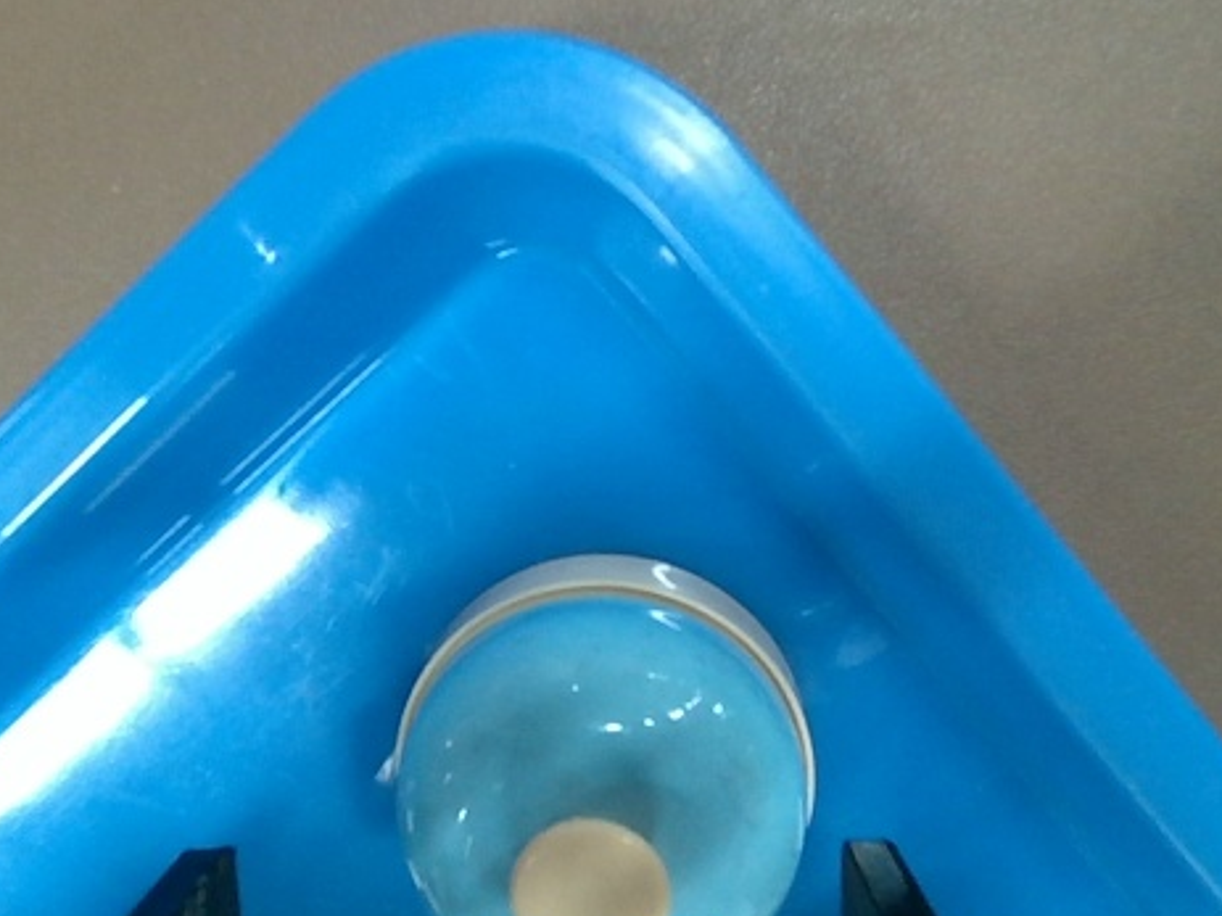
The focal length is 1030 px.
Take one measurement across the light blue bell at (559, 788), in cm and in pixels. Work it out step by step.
Physical size ≈ 5.7 cm
Edge pixels: (400, 817), (808, 745)
Apparent size = √((808 − 400)² + (817 − 745)²) = 414 px
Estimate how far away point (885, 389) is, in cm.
12.3
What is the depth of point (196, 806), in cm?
16.9
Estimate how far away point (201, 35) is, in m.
0.15
